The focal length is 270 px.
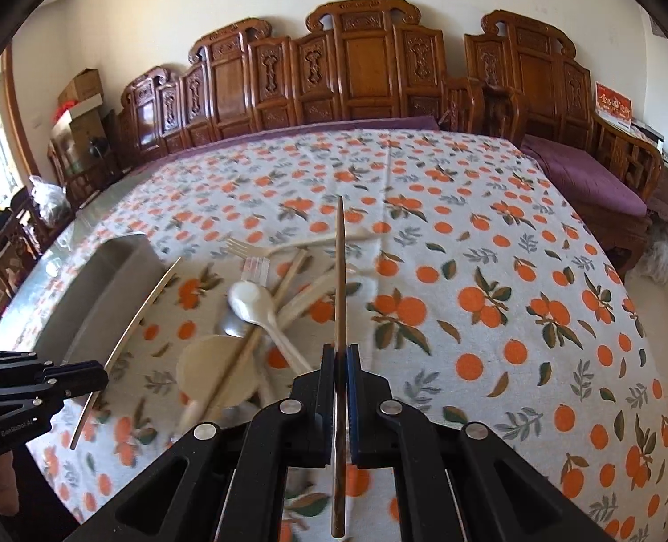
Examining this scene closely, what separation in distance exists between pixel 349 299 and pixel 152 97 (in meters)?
1.927

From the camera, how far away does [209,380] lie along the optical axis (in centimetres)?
15.7

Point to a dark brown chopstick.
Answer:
[340, 271]

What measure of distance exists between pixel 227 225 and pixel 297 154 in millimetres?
254

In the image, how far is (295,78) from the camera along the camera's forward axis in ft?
3.502

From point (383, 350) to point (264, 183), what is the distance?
34.6 centimetres

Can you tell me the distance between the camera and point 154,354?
0.208 meters

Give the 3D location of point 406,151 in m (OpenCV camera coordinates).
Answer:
(0.133, -0.224, 0.463)

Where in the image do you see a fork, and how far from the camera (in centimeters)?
(257, 248), 29.7 centimeters

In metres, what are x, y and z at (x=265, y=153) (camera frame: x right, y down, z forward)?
(-0.153, -0.263, 0.558)

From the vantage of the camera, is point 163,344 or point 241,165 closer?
point 163,344

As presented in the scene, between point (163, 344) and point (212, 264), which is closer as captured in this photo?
point (163, 344)

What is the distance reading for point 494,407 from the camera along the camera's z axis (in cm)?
14.1

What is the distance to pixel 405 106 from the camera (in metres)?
1.037

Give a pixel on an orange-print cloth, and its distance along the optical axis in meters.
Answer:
[498,275], 0.223 meters

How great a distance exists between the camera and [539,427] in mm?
121

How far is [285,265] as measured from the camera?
268 mm

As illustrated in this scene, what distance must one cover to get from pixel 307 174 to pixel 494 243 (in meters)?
0.302

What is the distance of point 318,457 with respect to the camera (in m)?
0.063

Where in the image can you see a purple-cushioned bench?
(582, 173)

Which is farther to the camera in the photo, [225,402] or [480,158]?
[480,158]
